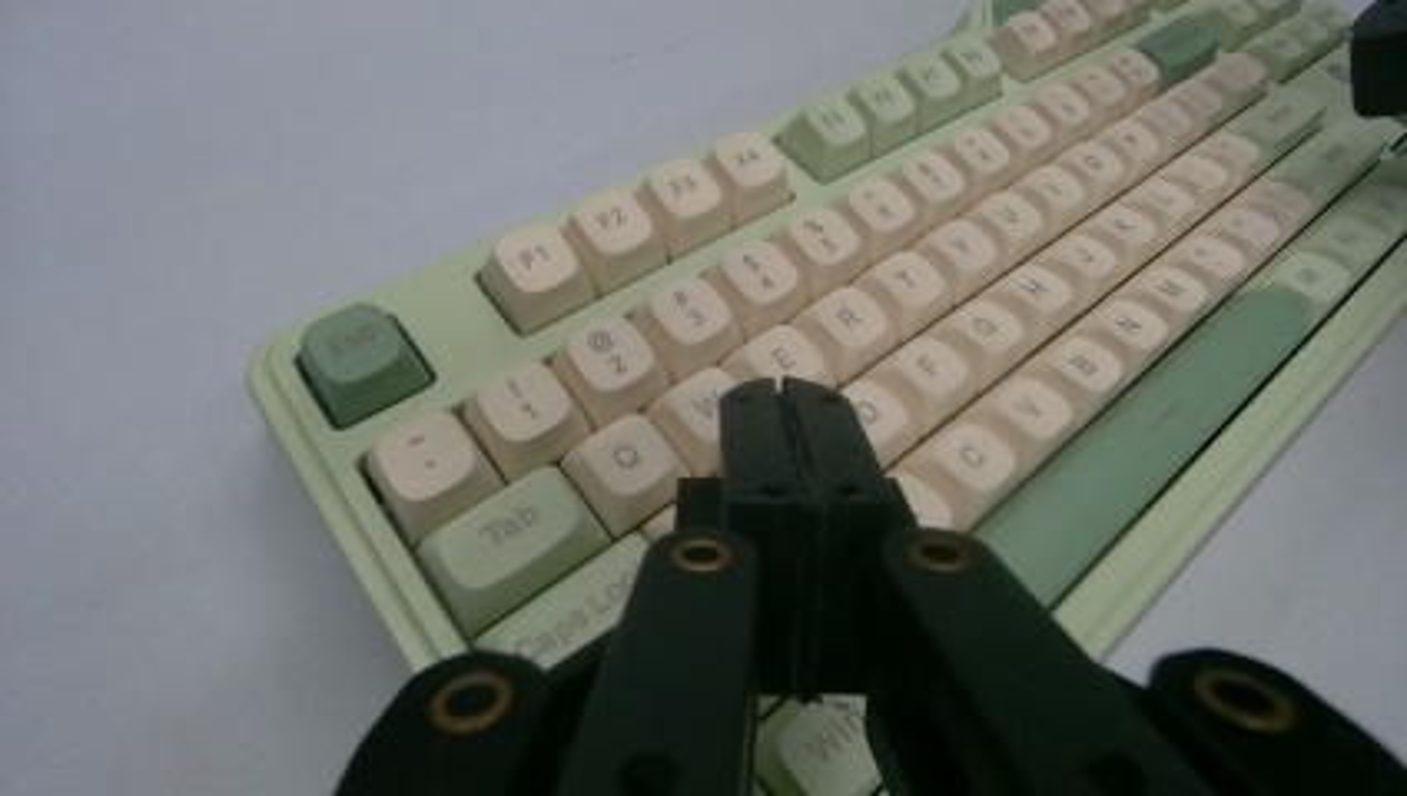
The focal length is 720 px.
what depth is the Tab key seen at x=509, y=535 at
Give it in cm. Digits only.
11.8
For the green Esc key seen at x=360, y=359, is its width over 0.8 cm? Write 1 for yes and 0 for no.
1
